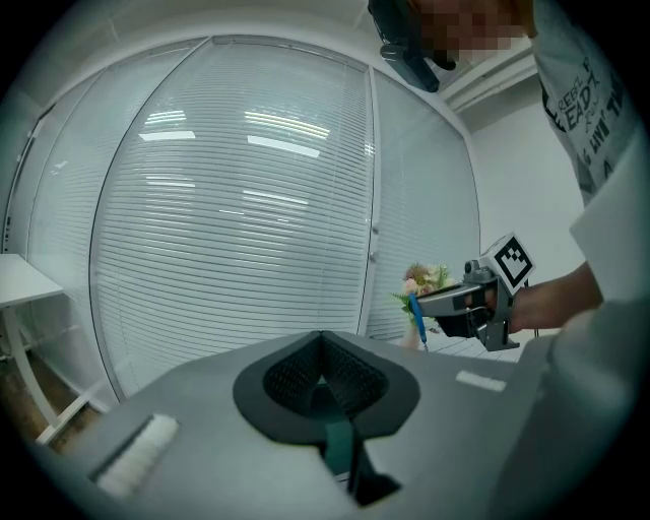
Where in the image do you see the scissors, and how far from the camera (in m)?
[418,318], 0.201 m

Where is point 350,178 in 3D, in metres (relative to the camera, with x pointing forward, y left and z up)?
(0.544, -0.106, 0.308)

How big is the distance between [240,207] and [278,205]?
0.394ft

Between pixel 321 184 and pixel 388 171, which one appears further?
pixel 388 171

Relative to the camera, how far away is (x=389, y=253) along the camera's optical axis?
0.596m

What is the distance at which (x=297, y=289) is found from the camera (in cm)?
48.5

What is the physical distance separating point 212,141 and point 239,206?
0.272 metres

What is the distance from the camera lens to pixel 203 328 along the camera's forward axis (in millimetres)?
386

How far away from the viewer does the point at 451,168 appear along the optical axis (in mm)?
790

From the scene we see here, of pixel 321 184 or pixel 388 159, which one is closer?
pixel 321 184

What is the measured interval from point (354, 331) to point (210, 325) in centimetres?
50.3

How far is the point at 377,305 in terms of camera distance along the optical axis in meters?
0.579

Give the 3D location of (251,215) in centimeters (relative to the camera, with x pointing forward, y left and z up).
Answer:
(43.6, 22.0, 13.1)

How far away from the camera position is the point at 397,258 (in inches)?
23.99

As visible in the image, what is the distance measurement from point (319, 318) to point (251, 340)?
0.238m

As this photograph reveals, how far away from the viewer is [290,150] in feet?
1.542

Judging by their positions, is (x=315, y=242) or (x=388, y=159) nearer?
(x=315, y=242)

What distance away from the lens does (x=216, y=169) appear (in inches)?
15.45
